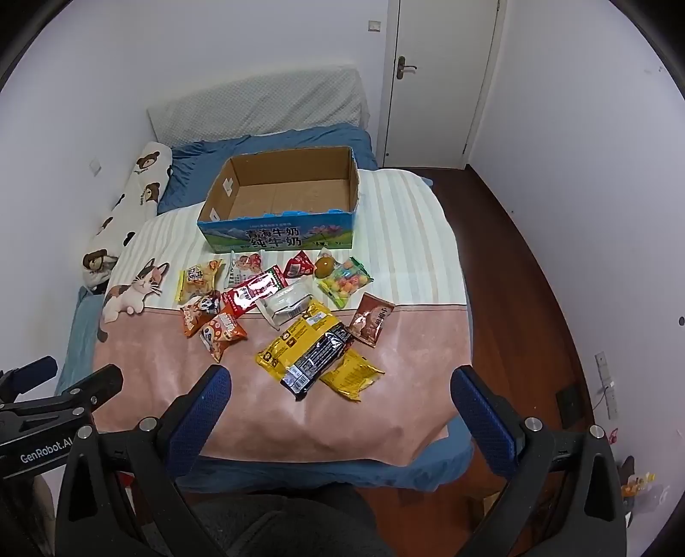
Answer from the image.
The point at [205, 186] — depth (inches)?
Approximately 48.0 inches.
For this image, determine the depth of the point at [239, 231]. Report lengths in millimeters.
Around 542 millimeters.
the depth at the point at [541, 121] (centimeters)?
The point at [541, 121] sits about 108.8 centimeters away.
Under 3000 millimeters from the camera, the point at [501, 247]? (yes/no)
yes
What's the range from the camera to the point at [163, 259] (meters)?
I'd estimate 0.586 meters.
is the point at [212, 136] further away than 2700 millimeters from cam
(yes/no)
no
